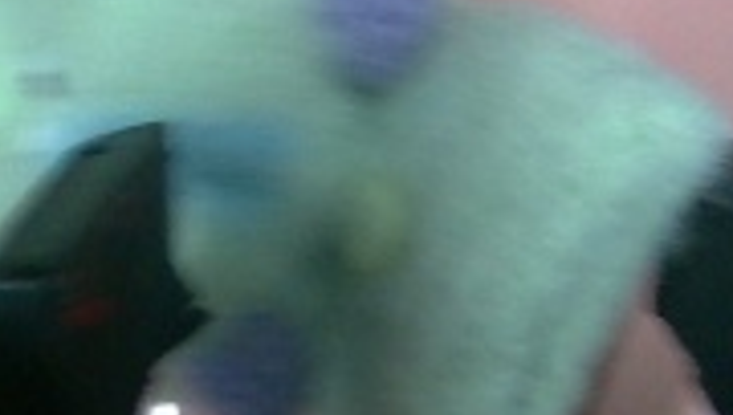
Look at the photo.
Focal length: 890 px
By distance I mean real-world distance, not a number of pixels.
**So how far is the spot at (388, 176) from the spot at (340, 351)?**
21 mm

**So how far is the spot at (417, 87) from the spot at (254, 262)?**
28 mm

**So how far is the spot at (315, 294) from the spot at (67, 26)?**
44 mm

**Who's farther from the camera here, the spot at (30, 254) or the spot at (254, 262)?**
The spot at (254, 262)

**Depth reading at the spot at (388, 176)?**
104 mm

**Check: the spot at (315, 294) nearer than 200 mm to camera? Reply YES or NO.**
YES

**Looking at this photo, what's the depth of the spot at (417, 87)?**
103 mm

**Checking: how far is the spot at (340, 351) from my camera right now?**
103 mm

